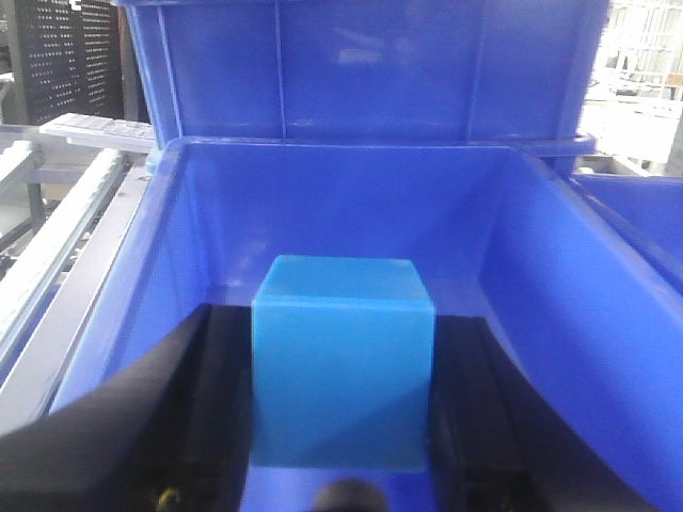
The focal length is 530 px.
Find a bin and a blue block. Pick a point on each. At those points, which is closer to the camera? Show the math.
Bin: at (555, 276), depth ≈ 43.8 cm
Blue block: at (342, 352), depth ≈ 10.3 cm
Depths: 10.3 < 43.8
Answer: blue block
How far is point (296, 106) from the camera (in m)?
0.540
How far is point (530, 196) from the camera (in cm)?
48.7
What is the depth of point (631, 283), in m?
0.348
